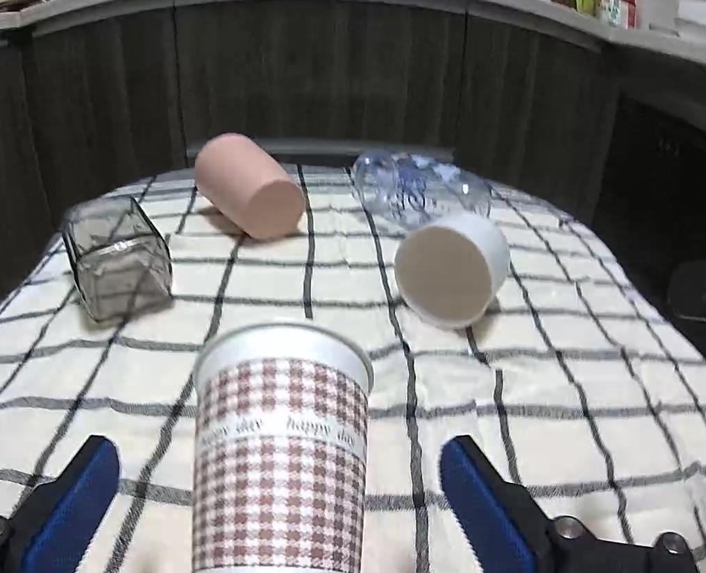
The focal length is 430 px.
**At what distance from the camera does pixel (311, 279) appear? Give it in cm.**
The camera is 31.5 cm from pixel (311, 279).

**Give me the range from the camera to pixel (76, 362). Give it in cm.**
It's 21.1 cm away.

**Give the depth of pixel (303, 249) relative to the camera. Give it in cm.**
About 35.4 cm.

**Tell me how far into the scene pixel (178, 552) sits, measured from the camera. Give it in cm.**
Maybe 13.1 cm.

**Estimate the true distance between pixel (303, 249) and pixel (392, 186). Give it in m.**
Close to 0.095 m.

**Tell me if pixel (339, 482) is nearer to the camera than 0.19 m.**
Yes.

